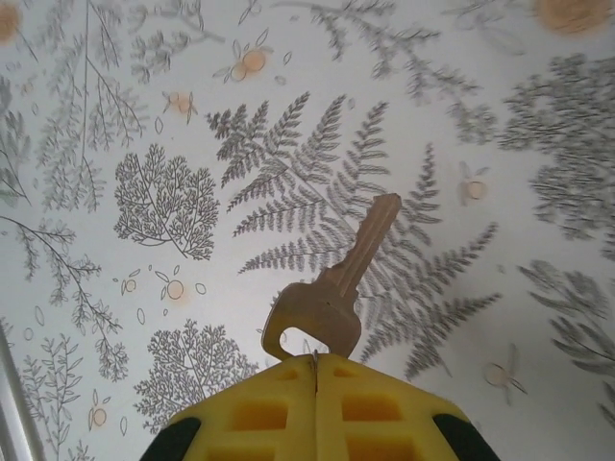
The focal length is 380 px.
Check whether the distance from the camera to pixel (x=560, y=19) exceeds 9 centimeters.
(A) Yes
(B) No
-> A
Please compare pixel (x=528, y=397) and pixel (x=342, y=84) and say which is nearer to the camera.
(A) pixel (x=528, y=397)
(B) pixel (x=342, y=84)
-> A
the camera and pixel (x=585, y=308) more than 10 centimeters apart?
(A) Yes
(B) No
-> A
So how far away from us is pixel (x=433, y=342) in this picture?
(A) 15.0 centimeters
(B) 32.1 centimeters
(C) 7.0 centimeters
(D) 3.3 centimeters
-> A
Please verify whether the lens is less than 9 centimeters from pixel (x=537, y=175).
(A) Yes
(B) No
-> B
